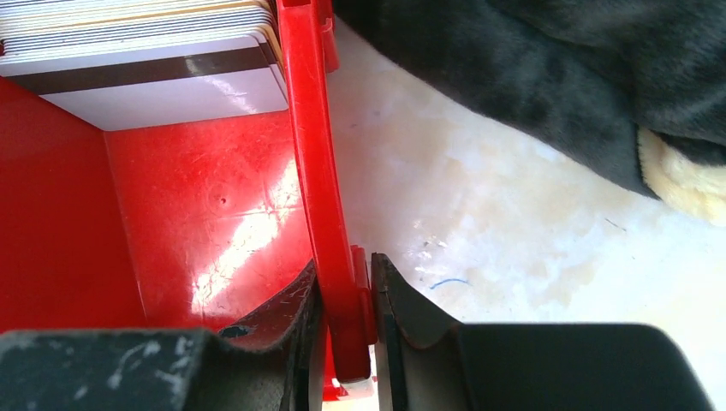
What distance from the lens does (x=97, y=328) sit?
156mm

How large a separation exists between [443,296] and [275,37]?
137 mm

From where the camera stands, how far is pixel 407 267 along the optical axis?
18.2 cm

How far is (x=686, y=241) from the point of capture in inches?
7.12

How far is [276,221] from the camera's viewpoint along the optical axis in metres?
0.176

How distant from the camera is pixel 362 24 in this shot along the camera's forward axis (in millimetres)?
151

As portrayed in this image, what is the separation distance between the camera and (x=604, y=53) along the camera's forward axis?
0.401 feet

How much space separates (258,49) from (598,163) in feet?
0.494

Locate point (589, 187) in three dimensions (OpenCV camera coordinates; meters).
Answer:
(0.109, -0.010, 0.177)

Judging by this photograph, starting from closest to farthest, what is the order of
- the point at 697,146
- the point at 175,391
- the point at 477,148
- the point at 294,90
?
the point at 175,391 < the point at 294,90 < the point at 697,146 < the point at 477,148

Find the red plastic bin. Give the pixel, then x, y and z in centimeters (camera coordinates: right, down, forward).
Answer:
(214, 197), at (-7.1, -0.5, 17.6)

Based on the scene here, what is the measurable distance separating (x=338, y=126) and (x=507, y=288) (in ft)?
0.377

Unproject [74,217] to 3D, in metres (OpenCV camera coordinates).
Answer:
(-0.118, 0.004, 0.149)

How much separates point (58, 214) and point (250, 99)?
0.286 feet

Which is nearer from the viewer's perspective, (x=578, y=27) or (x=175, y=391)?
(x=175, y=391)

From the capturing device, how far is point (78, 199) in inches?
5.99

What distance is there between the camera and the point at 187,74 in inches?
5.28

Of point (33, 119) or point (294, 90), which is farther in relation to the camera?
point (33, 119)
